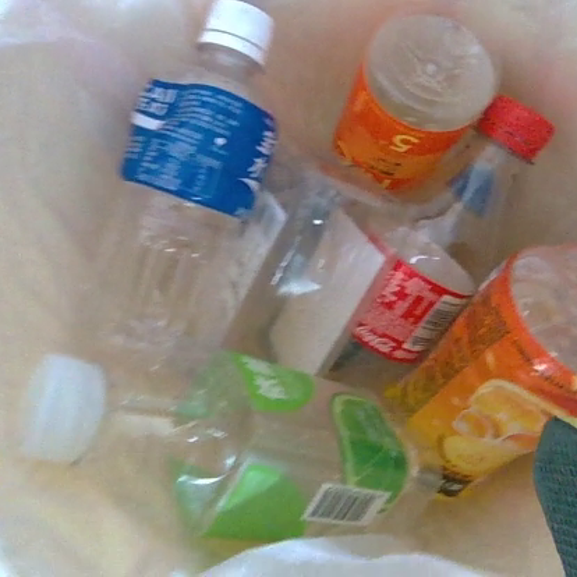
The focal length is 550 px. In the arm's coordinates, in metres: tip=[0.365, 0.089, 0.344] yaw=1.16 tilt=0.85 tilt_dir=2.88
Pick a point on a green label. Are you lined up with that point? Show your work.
Green label: pixel (375, 459)
Going straight down, the gripper lands at: (313, 456)
Gap right in the picture ≈ 0.021 m
Gap up in the picture ≈ -0.001 m
Picture right, in the arm's axes = (cos(yaw), sin(yaw)) = (cos(1.16), sin(1.16)) = (0.399, 0.917)
Picture up, in the arm's axes = (-sin(yaw), cos(yaw)) = (-0.917, 0.399)
Move = gap right * picture right + gap up * picture up = 0.021 * (0.399, 0.917) + (-0.001) * (-0.917, 0.399) = (0.009, 0.019) m
New position = tip + move = (0.365, 0.089) + (0.009, 0.019) = (0.374, 0.108) m
Distance to move = sqrt(0.009^2 + 0.019^2) = 0.021 m
Lined up (within 0.02 m)? 0.021 >= 0.02, so no
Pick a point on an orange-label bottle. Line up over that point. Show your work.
Orange-label bottle: pixel (396, 152)
Going straight down, the gripper lands at: (313, 456)
Gap right in the picture ≈ 0.042 m
Gap up in the picture ≈ 0.133 m
Picture right, in the arm's axes = (cos(yaw), sin(yaw)) = (cos(1.16), sin(1.16)) = (0.399, 0.917)
Picture up, in the arm's axes = (-sin(yaw), cos(yaw)) = (-0.917, 0.399)
Move = gap right * picture right + gap up * picture up = 0.042 * (0.399, 0.917) + 0.133 * (-0.917, 0.399) = (-0.105, 0.092) m
New position = tip + move = (0.365, 0.089) + (-0.105, 0.092) = (0.260, 0.181) m
Distance to move = sqrt((-0.105)^2 + 0.092^2) = 0.140 m
Lined up already (within 0.02 m)? 0.140 >= 0.02, so no
